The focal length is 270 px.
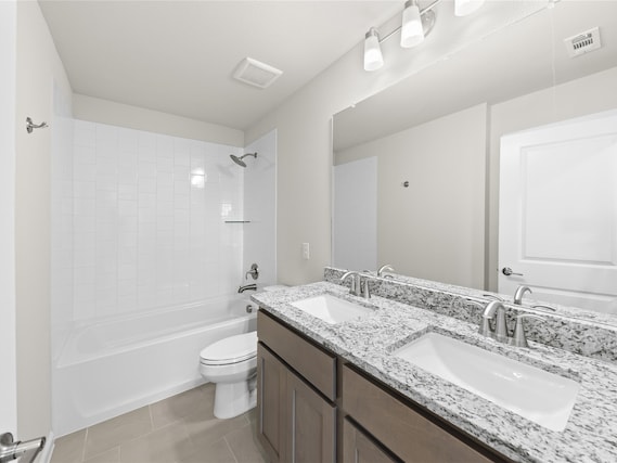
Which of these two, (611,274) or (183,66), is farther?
(183,66)

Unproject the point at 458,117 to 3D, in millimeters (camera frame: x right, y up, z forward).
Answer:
(656, 497, 1121)

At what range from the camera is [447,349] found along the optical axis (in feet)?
2.95

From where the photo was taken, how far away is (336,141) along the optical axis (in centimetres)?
176

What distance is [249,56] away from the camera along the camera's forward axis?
5.83 ft

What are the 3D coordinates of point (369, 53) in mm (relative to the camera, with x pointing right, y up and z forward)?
(331, 953, 1403)

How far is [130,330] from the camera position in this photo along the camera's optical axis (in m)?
2.50

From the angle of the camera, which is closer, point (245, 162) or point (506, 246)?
point (506, 246)

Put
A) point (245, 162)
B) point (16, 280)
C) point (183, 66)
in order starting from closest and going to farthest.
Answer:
1. point (16, 280)
2. point (183, 66)
3. point (245, 162)

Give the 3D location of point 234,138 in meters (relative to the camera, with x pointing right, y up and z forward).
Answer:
(-0.85, 1.09, 3.16)

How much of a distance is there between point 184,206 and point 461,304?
2702 millimetres

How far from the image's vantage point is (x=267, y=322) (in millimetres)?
1337

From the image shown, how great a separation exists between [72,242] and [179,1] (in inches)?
81.4

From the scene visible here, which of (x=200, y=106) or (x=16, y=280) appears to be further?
(x=200, y=106)

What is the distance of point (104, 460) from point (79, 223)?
179 cm

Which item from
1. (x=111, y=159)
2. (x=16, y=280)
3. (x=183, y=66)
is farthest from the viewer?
(x=111, y=159)

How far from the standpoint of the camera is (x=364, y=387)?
30.1 inches

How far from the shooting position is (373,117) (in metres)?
1.53

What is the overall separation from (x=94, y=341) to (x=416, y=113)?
289 cm

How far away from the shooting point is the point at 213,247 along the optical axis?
9.98 feet

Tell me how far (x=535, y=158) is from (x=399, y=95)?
75cm

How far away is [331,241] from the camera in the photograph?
183 centimetres

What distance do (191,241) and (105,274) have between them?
77cm
